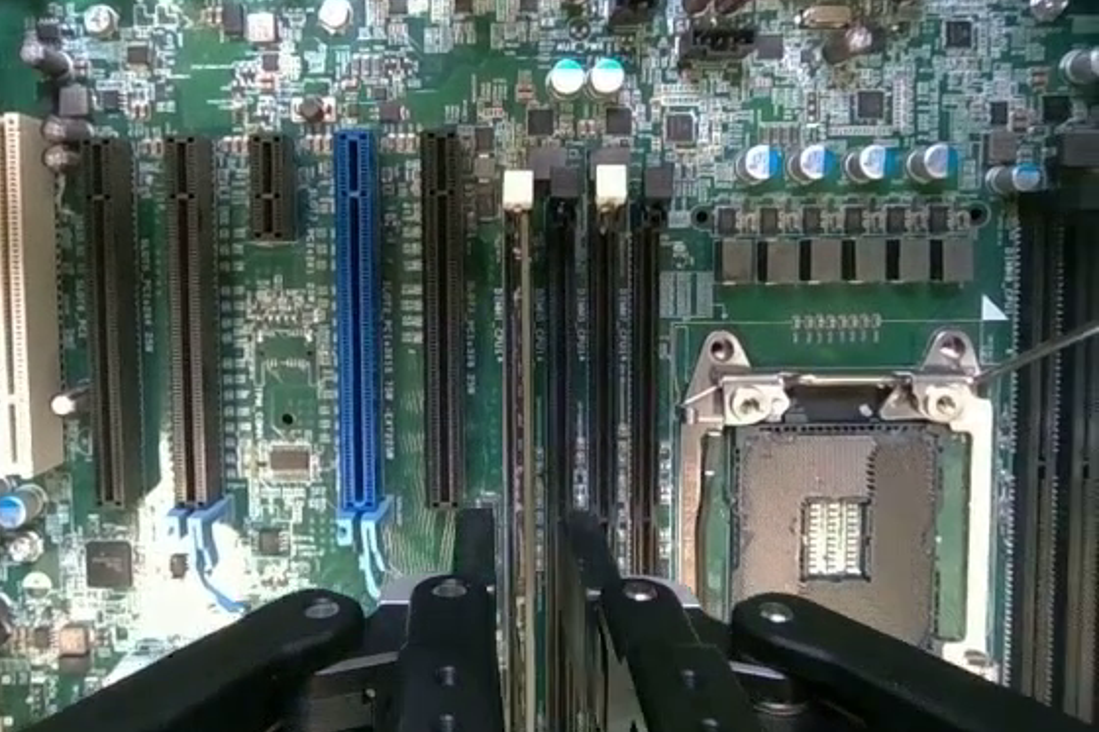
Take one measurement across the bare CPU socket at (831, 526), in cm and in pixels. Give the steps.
Real size ≈ 4.9 cm
Edge pixels: (735, 520), (934, 534)
Apparent size = √((934 - 735)² + (534 - 520)²) = 199 px
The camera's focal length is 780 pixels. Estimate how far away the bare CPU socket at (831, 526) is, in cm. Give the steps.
Depth = focal length × real size / apparent size = 780 × 4.9 / 199 = 19.2 cm
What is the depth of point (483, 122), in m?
0.188
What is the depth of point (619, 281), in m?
0.186
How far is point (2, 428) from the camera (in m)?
0.180
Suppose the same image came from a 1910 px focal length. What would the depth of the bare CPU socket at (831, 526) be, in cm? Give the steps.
Depth = focal length × real size / apparent size = 1910 × 4.9 / 199 = 47.0 cm
